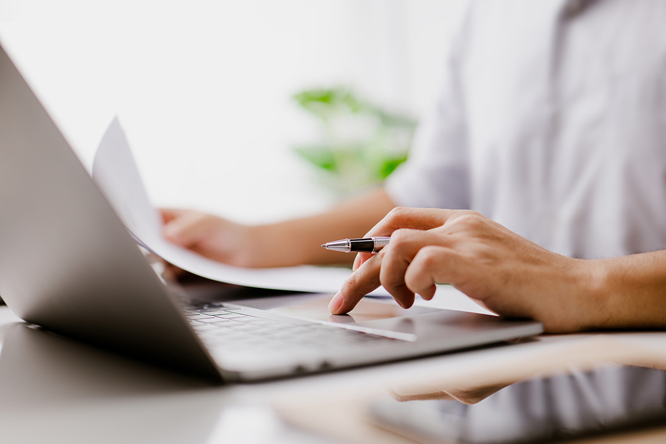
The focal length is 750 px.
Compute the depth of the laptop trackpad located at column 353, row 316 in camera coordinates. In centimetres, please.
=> Roughly 45 cm.
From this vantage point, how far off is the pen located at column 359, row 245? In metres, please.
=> Roughly 0.46 m.
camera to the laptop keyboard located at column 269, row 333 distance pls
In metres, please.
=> Roughly 0.39 m.
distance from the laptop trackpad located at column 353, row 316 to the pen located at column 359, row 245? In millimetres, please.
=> Roughly 46 mm.
